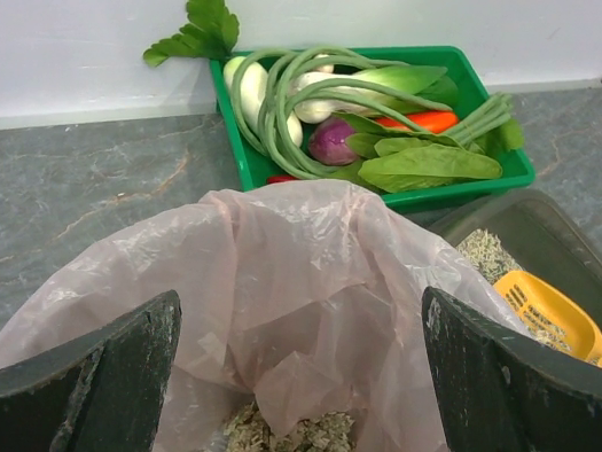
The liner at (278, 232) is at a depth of 21cm.
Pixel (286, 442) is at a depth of 38cm.
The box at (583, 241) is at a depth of 48cm.
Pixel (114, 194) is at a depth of 51cm.
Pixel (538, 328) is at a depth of 45cm.
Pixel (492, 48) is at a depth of 69cm.
